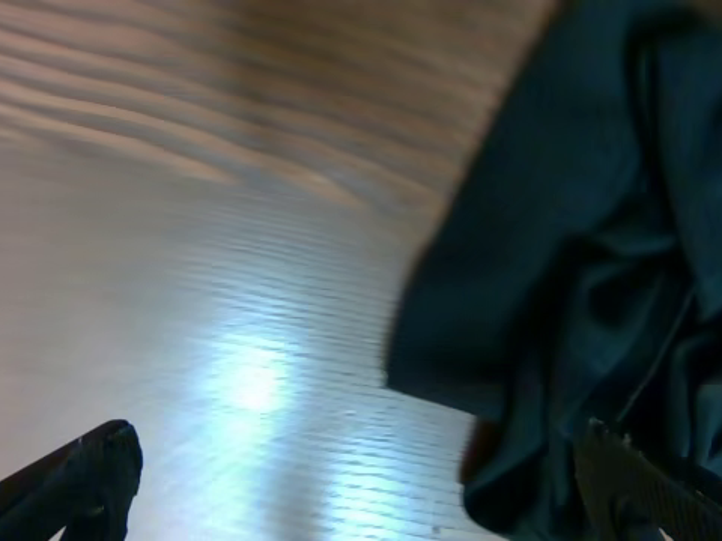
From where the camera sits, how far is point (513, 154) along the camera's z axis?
218 millimetres

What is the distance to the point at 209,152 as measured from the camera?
20.7 cm

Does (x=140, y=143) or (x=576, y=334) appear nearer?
(x=140, y=143)

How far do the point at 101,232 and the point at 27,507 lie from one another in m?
0.17

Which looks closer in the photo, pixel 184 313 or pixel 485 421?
pixel 184 313

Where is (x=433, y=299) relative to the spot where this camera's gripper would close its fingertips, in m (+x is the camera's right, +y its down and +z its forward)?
(0.035, -0.020, 0.135)

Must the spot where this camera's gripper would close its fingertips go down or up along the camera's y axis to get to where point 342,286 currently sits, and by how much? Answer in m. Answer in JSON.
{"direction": "up", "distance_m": 0.027}

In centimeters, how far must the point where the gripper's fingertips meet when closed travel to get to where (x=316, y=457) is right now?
16.2

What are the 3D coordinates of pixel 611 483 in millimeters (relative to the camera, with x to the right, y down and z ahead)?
(43, 37, 84)

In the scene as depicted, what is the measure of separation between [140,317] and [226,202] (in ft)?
0.22

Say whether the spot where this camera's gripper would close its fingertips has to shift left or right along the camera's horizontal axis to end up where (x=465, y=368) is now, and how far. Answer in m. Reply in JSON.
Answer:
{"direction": "right", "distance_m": 0.052}

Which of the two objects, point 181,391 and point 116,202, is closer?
point 116,202

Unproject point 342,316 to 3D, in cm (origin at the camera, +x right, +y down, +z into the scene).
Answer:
(-0.9, 2.1, 22.8)

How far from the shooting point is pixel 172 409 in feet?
0.76

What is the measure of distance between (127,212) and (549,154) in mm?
188

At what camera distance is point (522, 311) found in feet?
0.77

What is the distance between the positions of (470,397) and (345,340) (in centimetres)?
7.0

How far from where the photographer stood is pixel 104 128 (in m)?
0.20

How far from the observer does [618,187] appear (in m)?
0.23

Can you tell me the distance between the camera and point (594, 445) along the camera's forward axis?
9.0 centimetres

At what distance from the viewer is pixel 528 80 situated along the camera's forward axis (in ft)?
0.69

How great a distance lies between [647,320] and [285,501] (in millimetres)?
199

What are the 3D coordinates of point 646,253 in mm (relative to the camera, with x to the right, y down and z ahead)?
(136, -8, 232)

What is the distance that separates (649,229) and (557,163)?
0.06 m

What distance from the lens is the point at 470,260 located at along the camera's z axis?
0.23 meters
